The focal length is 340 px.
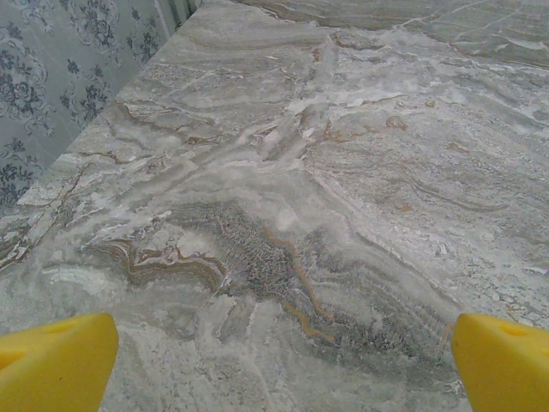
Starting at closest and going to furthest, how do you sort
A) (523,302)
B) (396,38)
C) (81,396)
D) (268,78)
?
(81,396)
(523,302)
(268,78)
(396,38)

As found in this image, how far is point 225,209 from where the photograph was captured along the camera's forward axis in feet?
0.657

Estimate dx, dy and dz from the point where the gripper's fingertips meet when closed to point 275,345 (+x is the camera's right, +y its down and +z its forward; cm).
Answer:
(-0.3, 2.6, 5.5)

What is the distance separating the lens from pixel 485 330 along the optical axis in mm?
79

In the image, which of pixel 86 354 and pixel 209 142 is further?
pixel 209 142

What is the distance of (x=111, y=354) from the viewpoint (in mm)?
92

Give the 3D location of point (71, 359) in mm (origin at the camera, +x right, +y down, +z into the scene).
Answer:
(-47, 35, 76)

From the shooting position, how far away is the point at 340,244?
0.581 feet

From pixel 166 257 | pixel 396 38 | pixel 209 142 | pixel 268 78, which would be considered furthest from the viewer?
pixel 396 38

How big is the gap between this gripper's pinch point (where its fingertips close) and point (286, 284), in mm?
73

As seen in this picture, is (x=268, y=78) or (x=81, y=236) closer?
(x=81, y=236)

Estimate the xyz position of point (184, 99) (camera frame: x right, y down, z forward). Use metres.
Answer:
(-0.078, -0.088, 0.278)

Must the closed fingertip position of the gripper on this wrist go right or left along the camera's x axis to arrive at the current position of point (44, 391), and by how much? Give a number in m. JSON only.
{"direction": "left", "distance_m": 0.049}

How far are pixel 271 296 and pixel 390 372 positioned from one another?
0.061m

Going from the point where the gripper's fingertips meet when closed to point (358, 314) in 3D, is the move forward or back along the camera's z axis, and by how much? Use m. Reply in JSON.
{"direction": "forward", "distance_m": 0.060}

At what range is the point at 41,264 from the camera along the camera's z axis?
0.188 metres

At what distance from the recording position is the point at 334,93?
0.262 meters

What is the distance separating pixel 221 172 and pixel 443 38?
0.784 ft

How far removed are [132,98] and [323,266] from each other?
226mm

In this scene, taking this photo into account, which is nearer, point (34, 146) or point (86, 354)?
point (86, 354)

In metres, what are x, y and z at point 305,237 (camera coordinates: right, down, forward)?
(0.015, 0.017, 0.182)

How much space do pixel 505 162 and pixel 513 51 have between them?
138mm

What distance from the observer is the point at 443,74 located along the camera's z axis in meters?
0.264

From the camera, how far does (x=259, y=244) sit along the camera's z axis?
182 mm

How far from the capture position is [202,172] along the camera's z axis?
0.727 feet

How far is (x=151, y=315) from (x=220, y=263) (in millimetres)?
41

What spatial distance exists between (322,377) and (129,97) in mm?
268
